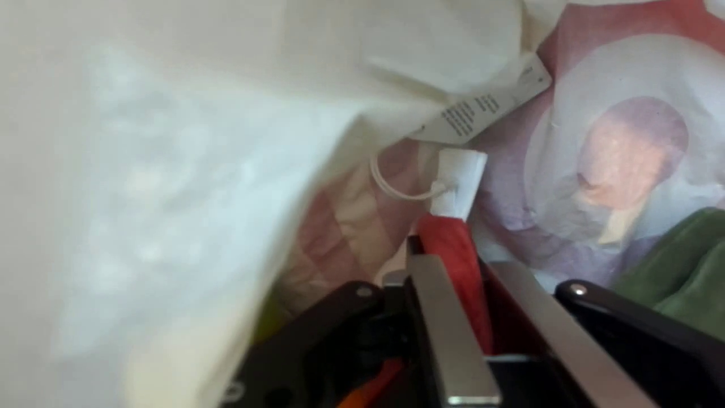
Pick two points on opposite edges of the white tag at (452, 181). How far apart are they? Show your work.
Physical size ~ 1.7 cm
Opposite edges: (437, 178), (477, 188)
Size in the image = sqrt((477 - 437)**2 + (188 - 178)**2) = 41 px
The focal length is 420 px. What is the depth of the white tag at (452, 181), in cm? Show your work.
Distance = focal length * physical size / size in the image = 420 * 1.7 / 41 = 17.4 cm
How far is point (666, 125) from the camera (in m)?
0.16
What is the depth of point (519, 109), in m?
0.16
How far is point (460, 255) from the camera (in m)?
0.14
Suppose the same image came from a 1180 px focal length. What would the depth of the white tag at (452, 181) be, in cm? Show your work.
Distance = focal length * physical size / size in the image = 1180 * 1.7 / 41 = 48.9 cm
